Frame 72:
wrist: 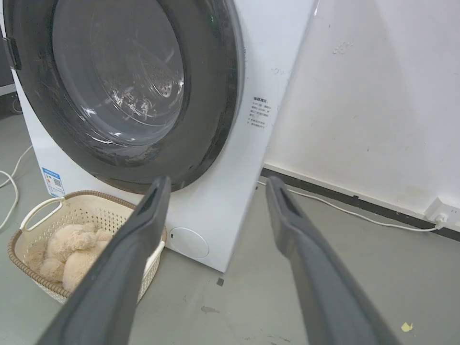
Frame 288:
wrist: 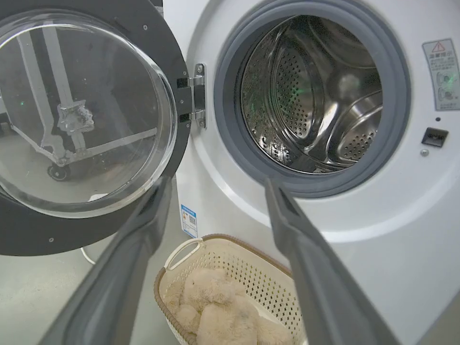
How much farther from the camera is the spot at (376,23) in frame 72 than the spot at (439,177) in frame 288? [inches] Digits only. 14.7
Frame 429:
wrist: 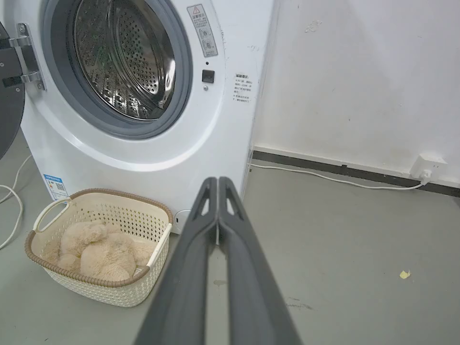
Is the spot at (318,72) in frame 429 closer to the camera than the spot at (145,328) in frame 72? no
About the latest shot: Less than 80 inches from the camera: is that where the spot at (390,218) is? yes
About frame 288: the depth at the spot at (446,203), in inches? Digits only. 11.7
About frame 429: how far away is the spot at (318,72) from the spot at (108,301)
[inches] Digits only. 36.7
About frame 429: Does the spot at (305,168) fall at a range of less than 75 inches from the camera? yes
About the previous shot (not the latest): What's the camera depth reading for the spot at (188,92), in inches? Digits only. 19.3
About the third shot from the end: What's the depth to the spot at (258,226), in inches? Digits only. 32.1
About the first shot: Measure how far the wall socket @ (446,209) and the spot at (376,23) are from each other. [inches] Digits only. 26.8
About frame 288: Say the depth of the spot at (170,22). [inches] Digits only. 19.0
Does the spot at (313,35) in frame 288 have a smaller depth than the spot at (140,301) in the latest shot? no
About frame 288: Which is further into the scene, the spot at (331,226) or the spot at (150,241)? spot at (331,226)
